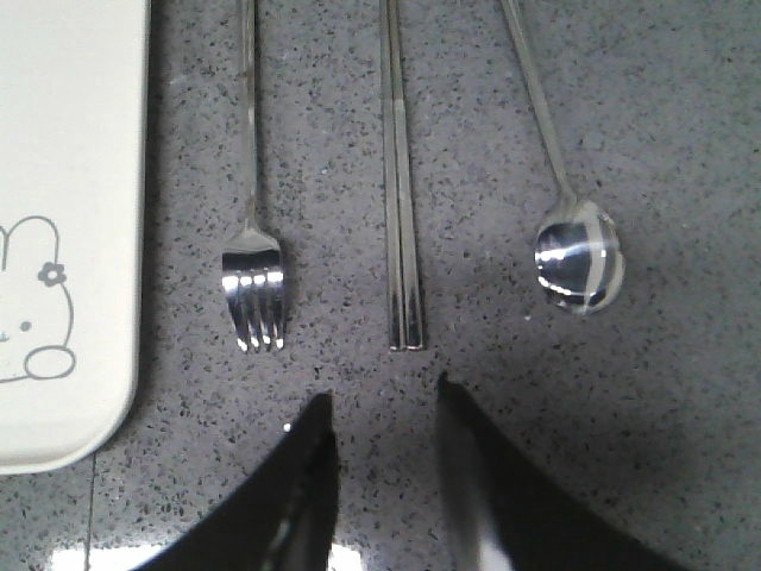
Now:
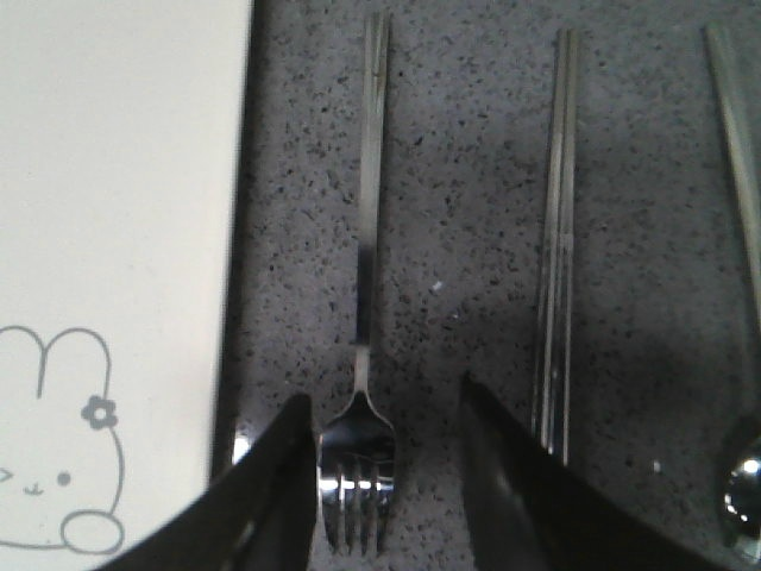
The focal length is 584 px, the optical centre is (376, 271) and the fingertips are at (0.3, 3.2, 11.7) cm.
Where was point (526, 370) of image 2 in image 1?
[381, 201]
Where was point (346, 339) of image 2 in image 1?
[242, 199]
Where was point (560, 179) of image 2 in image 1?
[390, 65]
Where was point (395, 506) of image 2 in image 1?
[290, 311]
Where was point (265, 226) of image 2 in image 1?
[173, 129]
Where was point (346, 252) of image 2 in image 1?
[236, 139]
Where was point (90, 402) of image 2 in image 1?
[44, 268]
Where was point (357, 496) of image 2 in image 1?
[255, 295]
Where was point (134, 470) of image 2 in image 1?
[81, 311]
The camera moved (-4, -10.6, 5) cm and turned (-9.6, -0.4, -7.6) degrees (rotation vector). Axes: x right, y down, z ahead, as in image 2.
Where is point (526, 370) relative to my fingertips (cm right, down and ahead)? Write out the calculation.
In image 1: (381, 201)
Lens distortion: small
Without the rotation = (381, 201) rotated by (9.6, 0.4, 7.6) degrees = (402, 101)
Shift in y = 101 - 370 = -269 px
Pixels from centre = 101 - 271 = -170 px
Depth = (focal length · move down - pixels from centre · move ahead) / shift = (584 · (-10.6) - (-170) · 5) / (-269) = (-6190.4 - (-850)) / (-269) = -5340.4 / (-269) = 19.9 cm
Right of the camera = (x - centre x) · depth / focal length = (526 - 376) · 19.9 / 584 = 5.1 cm
Down from the camera = (y - centre y) · depth / focal length = (370 - 271) · 19.9 / 584 = 3.4 cm
Offset = (right, down, depth) - fingertips = (5.1, 3.4, 19.9) - (0.3, 3.2, 11.7) = (4.8, 0.2, 8.2) cm
Is that point where the fingertips would close? no
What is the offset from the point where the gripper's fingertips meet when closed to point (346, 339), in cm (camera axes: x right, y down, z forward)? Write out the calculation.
In image 1: (242, 199)
Lens distortion: small
Without the rotation = (242, 199) rotated by (9.6, 0.4, 7.6) degrees = (259, 79)
Shift in y = 79 - 339 = -260 px
Pixels from centre = 79 - 271 = -192 px
Depth = (focal length · move down - pixels from centre · move ahead) / shift = (584 · (-10.6) - (-192) · 5) / (-260) = (-6190.4 - (-960)) / (-260) = -5230.4 / (-260) = 20.1 cm
Right of the camera = (x - centre x) · depth / focal length = (346 - 376) · 20.1 / 584 = -1.0 cm
Down from the camera = (y - centre y) · depth / focal length = (339 - 271) · 20.1 / 584 = 2.3 cm
Offset = (right, down, depth) - fingertips = (-1.0, 2.3, 20.1) - (0.3, 3.2, 11.7) = (-1.3, -0.9, 8.4) cm
Is that point where the fingertips would close? no
